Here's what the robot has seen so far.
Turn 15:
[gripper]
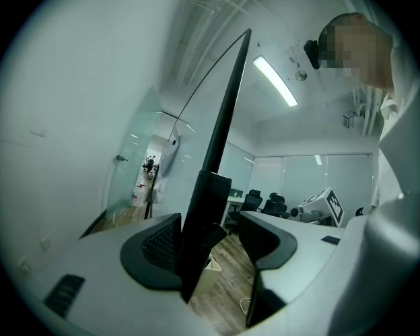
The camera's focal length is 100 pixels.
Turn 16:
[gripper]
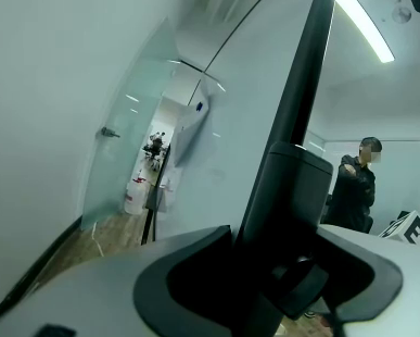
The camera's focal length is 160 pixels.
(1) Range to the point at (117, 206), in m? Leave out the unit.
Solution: 2.22
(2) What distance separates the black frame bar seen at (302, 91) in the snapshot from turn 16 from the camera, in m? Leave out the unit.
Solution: 0.09
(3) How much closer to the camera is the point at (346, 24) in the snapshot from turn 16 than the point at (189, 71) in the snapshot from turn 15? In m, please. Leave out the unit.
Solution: 0.64
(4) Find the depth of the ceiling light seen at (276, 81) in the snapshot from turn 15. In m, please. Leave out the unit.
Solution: 1.12
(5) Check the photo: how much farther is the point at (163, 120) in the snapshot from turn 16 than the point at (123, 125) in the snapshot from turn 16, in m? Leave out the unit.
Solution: 2.44
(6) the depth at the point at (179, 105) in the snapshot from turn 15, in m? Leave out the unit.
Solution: 2.31
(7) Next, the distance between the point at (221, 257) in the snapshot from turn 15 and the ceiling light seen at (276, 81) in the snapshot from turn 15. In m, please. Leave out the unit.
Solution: 2.89
